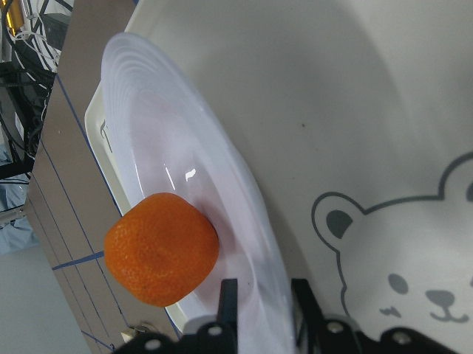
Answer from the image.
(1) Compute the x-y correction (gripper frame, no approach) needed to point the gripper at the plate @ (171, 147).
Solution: Left: 0.056 meters, up: 0.070 meters
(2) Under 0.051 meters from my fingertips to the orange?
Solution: No
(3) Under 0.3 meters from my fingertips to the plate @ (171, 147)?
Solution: Yes
